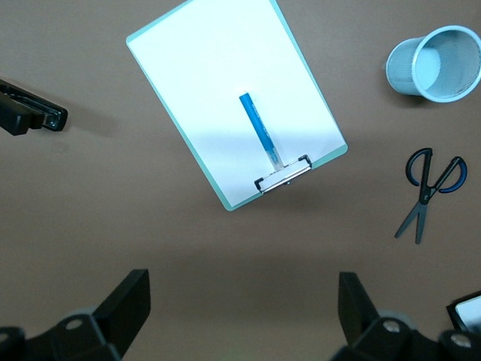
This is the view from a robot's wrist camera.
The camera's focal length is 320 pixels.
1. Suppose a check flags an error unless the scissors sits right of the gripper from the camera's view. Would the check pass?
yes
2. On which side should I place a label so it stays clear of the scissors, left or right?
left
